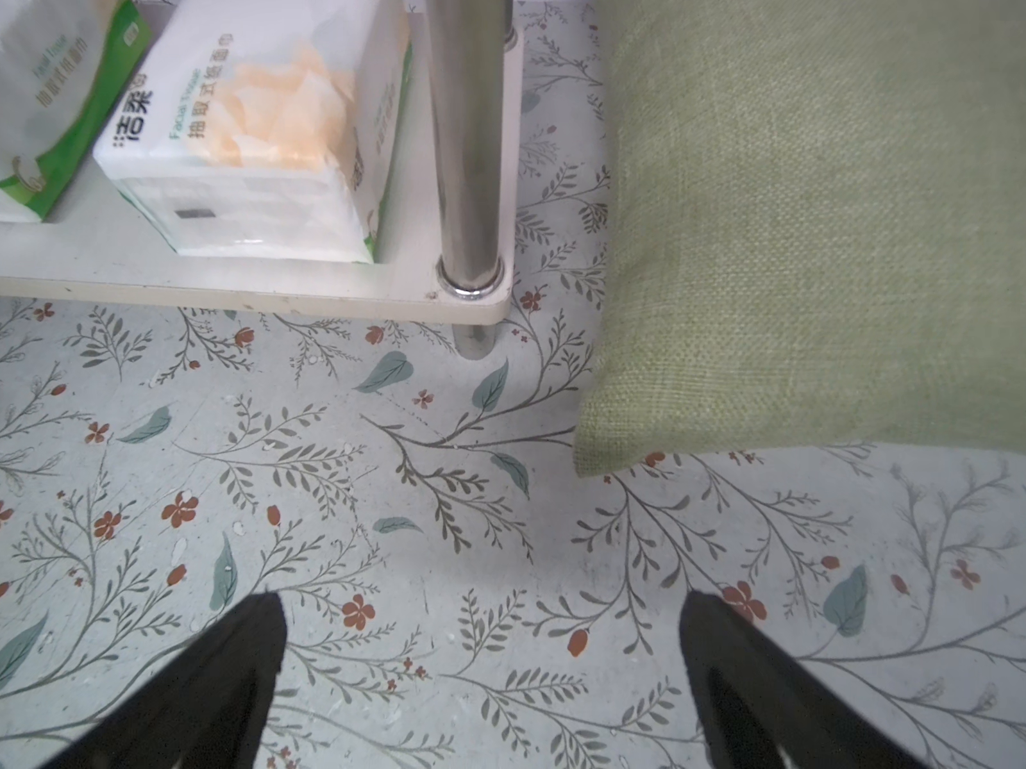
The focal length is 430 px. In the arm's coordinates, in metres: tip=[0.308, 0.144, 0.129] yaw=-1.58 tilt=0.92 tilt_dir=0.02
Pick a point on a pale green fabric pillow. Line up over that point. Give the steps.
Pale green fabric pillow: pixel (856, 252)
Spot straight below the gripper: (491, 613)
Gap right in the picture ≈ 0.121 m
Gap up in the picture ≈ 0.102 m
Picture right, in the arm's axes = (cos(yaw), sin(yaw)) = (cos(-1.58), sin(-1.58)) = (-0.009, -1.000)
Picture up, in the arm's axes = (-sin(yaw), cos(yaw)) = (1.000, -0.009)
Move = gap right × picture right + gap up × picture up = 0.121 × (-0.009, -1.000) + 0.102 × (1.000, -0.009) = (0.101, -0.122) m
Target = tip + move = (0.308, 0.144) + (0.101, -0.122) = (0.409, 0.022) m
Length of the move = √(0.101² + (-0.122)²) = 0.158 m
Lined up before the move (within 0.02 m)? 0.158 ≥ 0.02, so no
